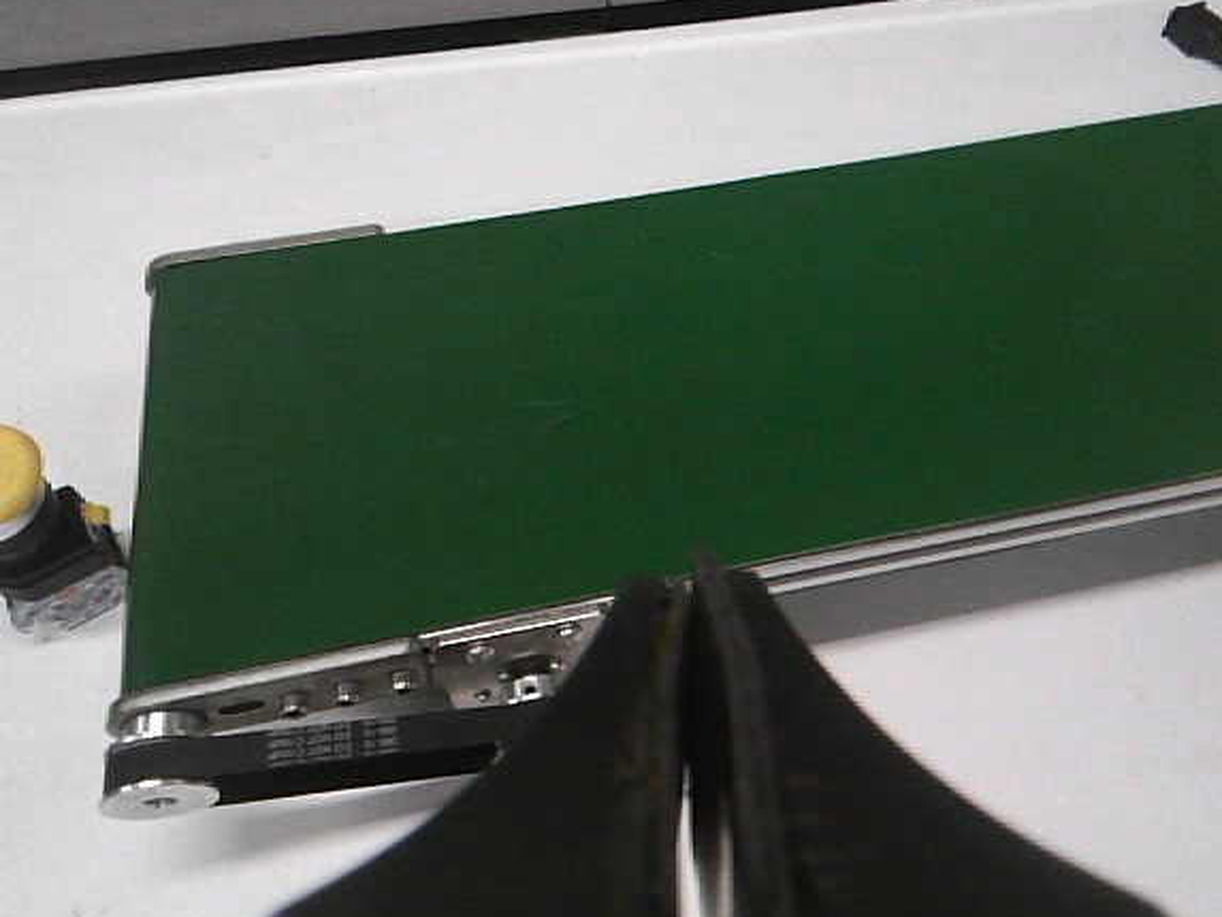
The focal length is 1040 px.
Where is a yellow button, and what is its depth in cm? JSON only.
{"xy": [22, 459], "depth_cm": 31.1}
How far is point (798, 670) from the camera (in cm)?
8.7
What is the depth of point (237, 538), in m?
0.30
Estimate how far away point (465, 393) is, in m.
0.33
